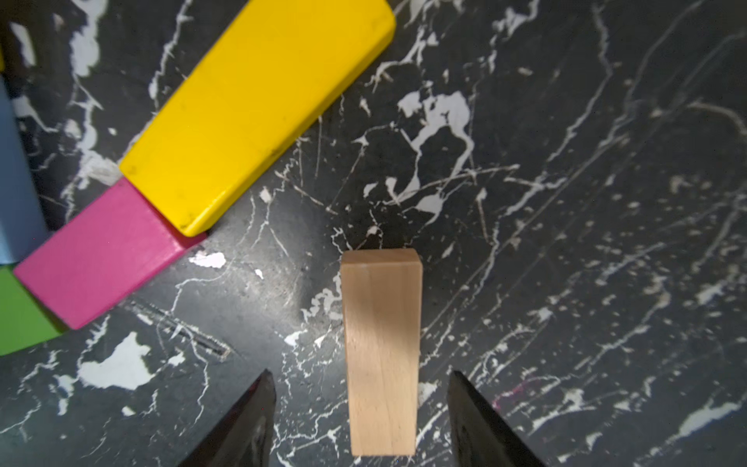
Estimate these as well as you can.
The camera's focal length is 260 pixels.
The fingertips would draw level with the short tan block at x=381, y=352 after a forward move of 1.1 cm.
